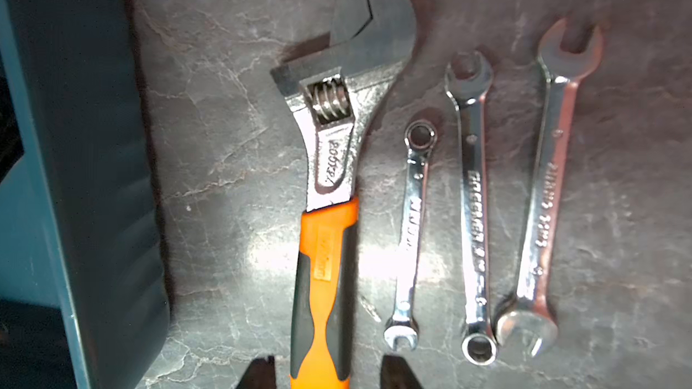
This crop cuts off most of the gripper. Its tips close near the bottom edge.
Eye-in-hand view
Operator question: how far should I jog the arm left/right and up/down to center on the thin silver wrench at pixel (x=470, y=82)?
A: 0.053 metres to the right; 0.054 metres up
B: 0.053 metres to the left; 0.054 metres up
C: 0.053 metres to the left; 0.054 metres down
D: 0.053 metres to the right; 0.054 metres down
A: 0.053 metres to the right; 0.054 metres up
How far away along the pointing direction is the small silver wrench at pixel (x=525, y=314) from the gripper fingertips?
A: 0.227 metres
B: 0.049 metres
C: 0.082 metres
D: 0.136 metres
B: 0.049 metres
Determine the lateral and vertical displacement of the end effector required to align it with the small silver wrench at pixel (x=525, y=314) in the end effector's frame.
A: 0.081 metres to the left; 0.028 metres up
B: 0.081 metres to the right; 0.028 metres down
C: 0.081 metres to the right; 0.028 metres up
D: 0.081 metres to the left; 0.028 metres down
B: 0.081 metres to the right; 0.028 metres down
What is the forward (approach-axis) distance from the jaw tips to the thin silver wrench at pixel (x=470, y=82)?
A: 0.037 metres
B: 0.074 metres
B: 0.074 metres
